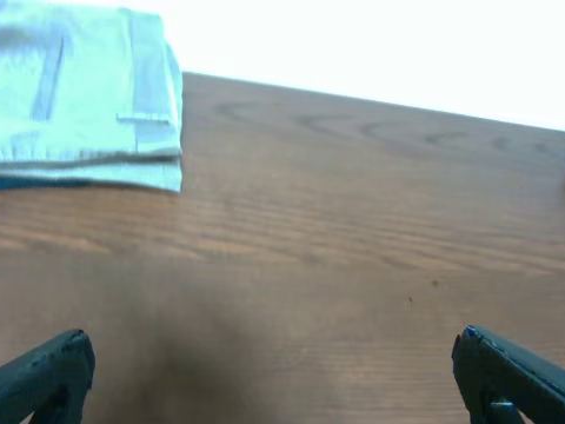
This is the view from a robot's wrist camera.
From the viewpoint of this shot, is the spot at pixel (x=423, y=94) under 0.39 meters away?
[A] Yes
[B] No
B
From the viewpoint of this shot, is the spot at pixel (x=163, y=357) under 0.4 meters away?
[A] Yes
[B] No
A
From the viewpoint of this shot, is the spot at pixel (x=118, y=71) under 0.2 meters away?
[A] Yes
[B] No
B
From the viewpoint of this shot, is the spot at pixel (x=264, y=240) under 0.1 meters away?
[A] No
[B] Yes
A
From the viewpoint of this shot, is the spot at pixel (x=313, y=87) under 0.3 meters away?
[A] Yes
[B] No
B
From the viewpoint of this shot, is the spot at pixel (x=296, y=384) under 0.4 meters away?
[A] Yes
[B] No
A
